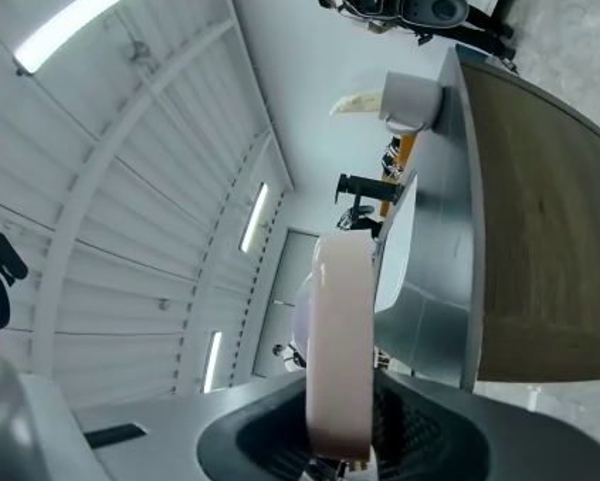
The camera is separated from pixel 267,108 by 3.72 metres.
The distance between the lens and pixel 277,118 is 3.89 metres.
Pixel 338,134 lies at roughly 3.70 metres from the camera.
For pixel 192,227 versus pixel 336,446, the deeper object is pixel 192,227.
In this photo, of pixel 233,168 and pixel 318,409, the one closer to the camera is pixel 318,409.
